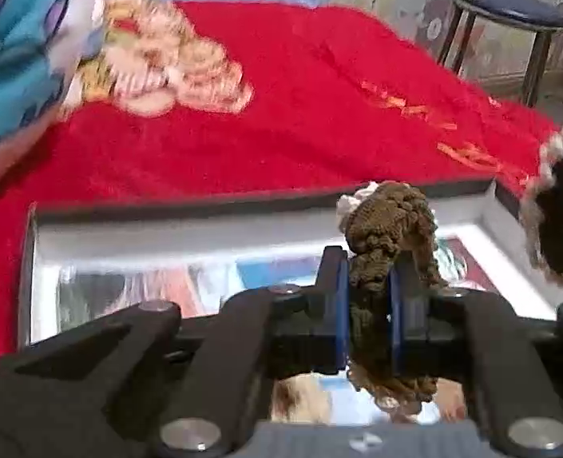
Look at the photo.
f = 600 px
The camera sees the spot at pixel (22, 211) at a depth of 0.37 metres.
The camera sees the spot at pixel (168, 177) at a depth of 0.43 metres.
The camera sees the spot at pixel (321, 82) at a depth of 0.60 metres.
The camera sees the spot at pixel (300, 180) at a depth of 0.45 metres.
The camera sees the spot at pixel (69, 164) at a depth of 0.43 metres.
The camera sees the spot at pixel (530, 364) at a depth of 0.08 metres.
